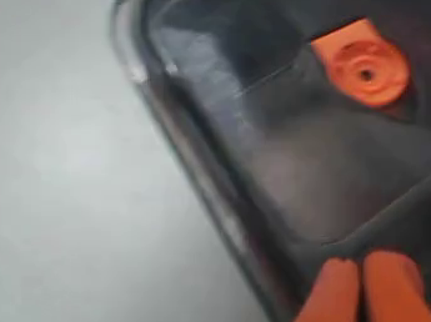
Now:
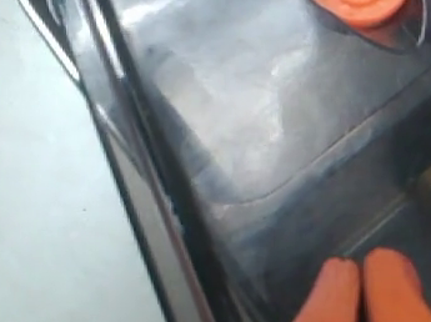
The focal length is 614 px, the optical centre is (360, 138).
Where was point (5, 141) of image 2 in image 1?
[117, 210]
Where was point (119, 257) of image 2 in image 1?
[215, 301]
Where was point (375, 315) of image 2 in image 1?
on the gripper
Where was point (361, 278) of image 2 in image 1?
on the gripper
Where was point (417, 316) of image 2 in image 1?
on the gripper
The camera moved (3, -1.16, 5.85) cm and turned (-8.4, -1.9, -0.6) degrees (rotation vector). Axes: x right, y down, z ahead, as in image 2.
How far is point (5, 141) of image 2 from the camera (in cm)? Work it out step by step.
Match in image 1: (117, 210)
Lens distortion: too large to triangulate
Depth by eye: about 23.2 cm
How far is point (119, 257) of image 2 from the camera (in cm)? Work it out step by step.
Match in image 1: (215, 301)
Lens distortion: small
Without the rotation = (215, 301) rotated by (8.4, 1.9, 0.6) degrees = (239, 205)
Shift in x = 239 - 119 = 120 px
Pixels from centre = 239 - 360 = -121 px
Depth = (focal length * move right - pixels from centre * move ahead) / shift = (614 * 3 - (-121) * 5.85) / 120 = (1842 - (-707.85)) / 120 = 2549.85 / 120 = 21.2 cm
